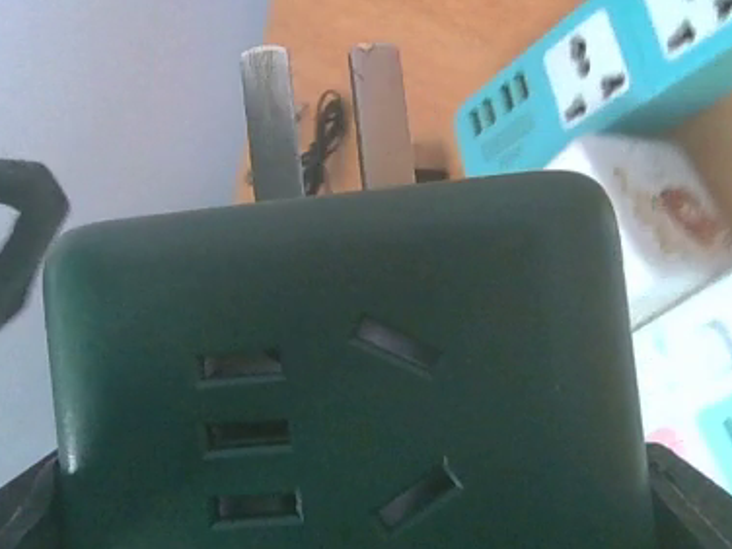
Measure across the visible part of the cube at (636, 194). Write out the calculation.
Real size ≈ 5.8 cm
Opposite edges: (605, 135), (690, 293)
Size in pixels = √((690 − 605)² + (293 − 135)²) = 179 px
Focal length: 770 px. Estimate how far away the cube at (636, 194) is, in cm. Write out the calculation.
Depth = focal length × real size / size in pixels = 770 × 5.8 / 179 = 24.9 cm
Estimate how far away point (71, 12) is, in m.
0.590
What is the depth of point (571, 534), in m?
0.066
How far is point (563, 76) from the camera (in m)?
0.291
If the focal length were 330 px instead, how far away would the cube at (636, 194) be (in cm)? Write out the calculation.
Depth = focal length × real size / size in pixels = 330 × 5.8 / 179 = 10.7 cm
